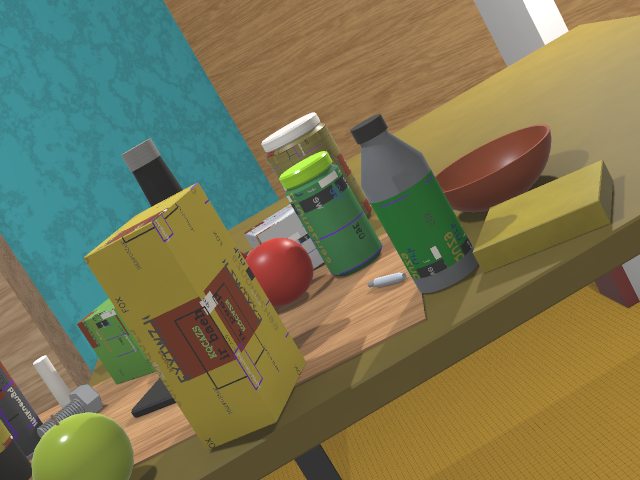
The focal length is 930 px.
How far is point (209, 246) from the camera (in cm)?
74.3
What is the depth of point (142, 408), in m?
0.919
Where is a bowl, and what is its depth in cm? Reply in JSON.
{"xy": [502, 179], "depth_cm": 89.4}
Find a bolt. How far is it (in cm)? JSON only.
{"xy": [76, 405], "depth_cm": 101.6}
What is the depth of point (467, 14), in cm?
402.0
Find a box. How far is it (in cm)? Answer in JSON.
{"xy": [545, 217], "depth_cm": 76.1}
